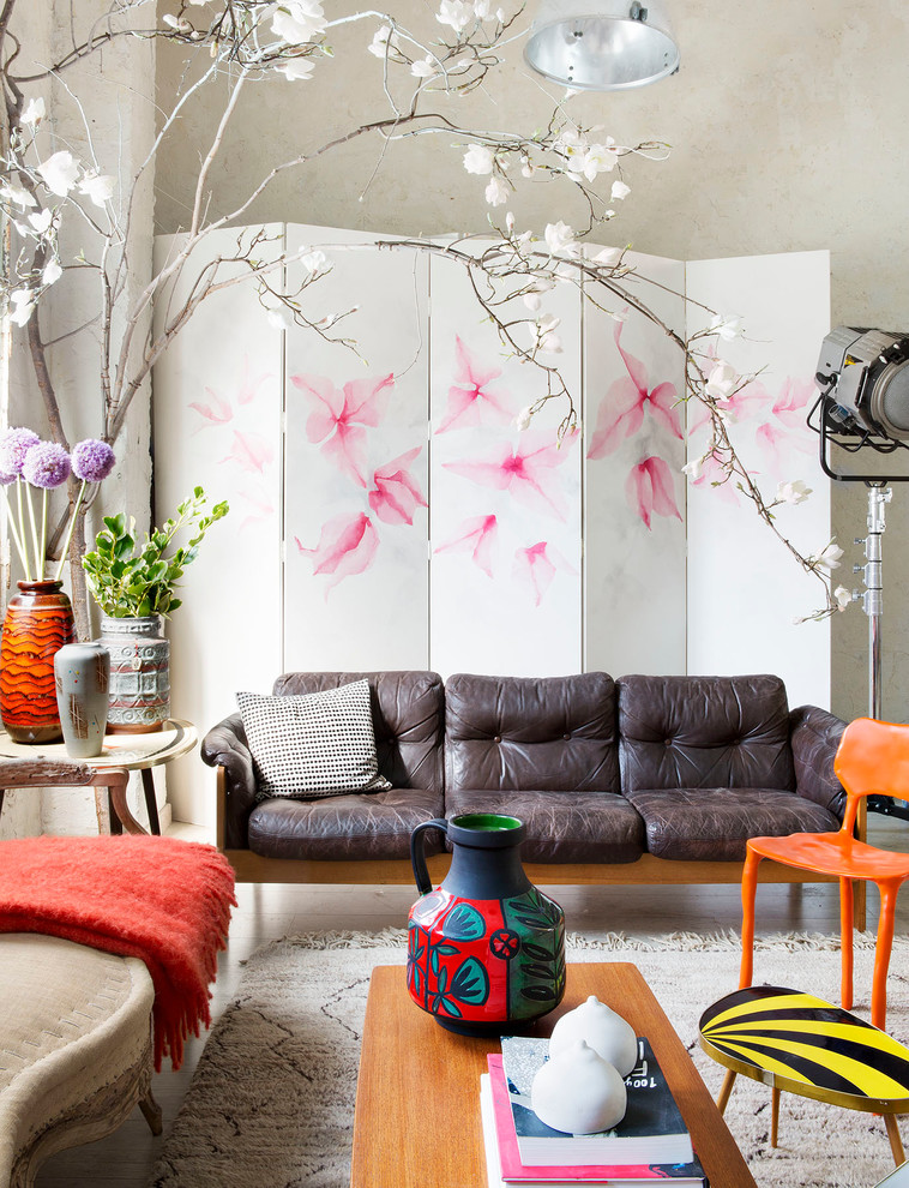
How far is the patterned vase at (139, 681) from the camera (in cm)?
273.6
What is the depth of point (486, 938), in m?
1.40
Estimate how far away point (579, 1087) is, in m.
1.14
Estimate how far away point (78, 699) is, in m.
2.43
